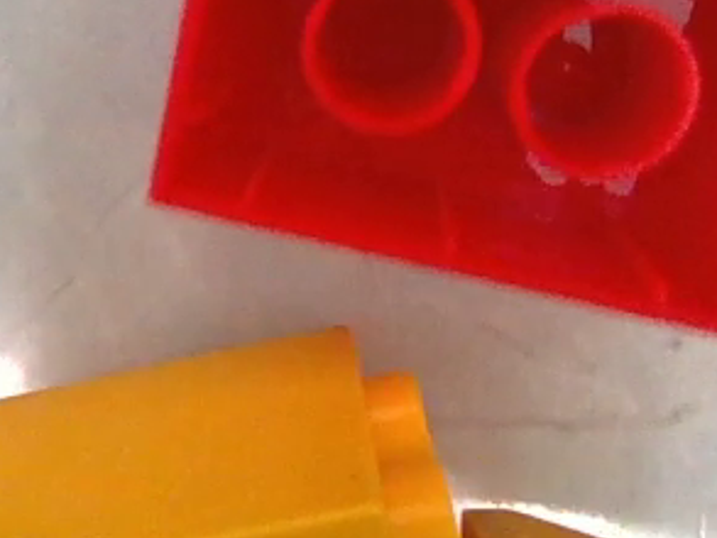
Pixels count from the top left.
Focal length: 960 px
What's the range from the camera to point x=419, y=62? roughly 3.5 inches
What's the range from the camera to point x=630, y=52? roughly 3.2 inches
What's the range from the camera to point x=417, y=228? roughly 3.2 inches
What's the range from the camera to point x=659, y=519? roughly 4.3 inches
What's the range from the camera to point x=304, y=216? roughly 3.0 inches
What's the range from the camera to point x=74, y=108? roughly 3.8 inches
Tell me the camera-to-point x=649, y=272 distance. roughly 3.3 inches
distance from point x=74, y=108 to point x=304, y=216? roughly 1.3 inches
